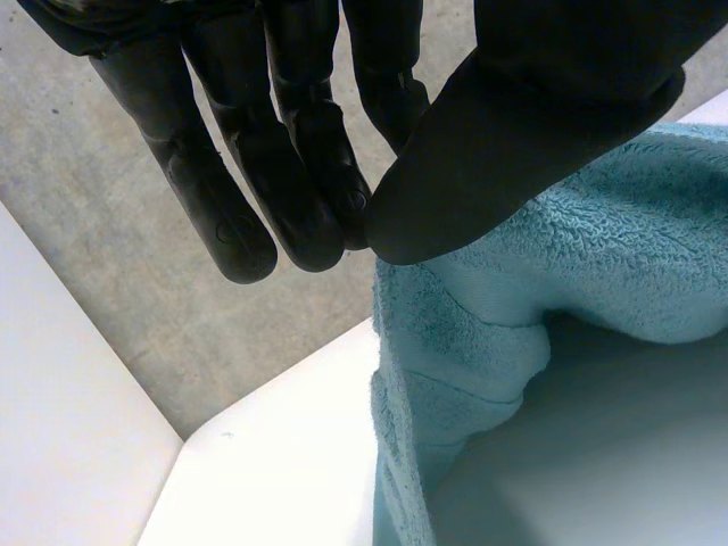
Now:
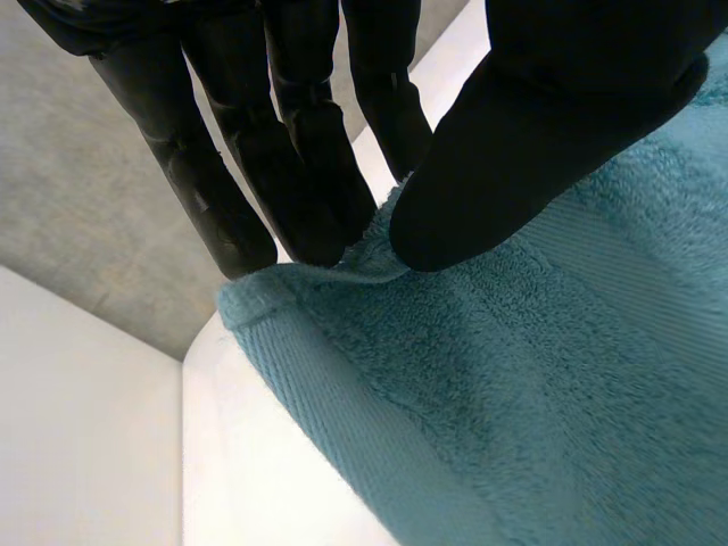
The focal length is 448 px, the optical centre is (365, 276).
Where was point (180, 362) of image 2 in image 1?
[182, 441]
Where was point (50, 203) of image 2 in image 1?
[136, 257]
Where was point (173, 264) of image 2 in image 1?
[215, 344]
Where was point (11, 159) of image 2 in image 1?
[123, 214]
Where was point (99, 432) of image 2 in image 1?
[69, 492]
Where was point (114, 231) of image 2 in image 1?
[177, 297]
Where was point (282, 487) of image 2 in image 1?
out of view
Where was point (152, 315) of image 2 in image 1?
[177, 385]
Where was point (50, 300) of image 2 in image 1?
[96, 341]
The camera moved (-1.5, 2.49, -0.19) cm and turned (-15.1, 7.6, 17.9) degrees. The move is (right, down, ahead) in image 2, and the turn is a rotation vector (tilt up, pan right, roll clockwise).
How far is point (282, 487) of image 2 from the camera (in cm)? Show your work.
In image 1: out of view, so can't triangulate
Depth ≈ 35.0 cm
